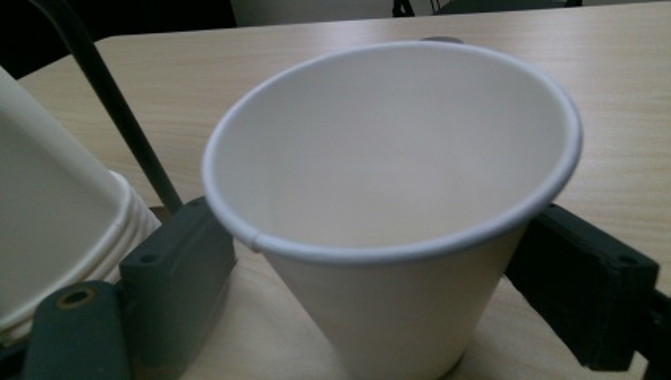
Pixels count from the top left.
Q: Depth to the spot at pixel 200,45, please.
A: 43.3 centimetres
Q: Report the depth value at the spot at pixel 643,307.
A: 6.1 centimetres
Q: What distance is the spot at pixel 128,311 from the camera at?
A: 6.4 centimetres
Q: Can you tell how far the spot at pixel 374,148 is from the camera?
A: 11.4 centimetres
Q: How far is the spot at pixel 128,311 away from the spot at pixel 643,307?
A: 9.4 centimetres
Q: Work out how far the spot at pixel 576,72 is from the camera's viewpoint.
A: 23.7 centimetres
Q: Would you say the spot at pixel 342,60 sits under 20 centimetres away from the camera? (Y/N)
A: Y
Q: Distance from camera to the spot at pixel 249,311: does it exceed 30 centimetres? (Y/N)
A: N
